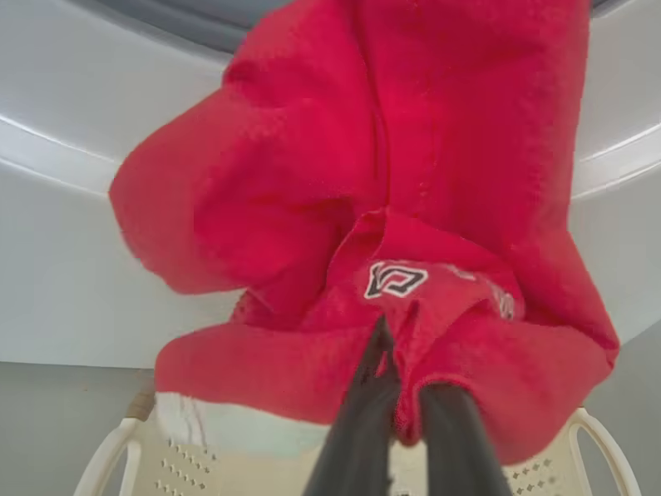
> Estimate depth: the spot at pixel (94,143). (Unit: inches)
8.7in.
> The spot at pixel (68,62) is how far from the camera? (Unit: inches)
7.5in.
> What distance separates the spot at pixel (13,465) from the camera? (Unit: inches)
12.9in.
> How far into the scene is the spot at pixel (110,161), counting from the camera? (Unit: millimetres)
226mm.
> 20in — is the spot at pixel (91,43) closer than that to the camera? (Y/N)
Y.
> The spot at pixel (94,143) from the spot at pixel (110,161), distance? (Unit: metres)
0.010m.
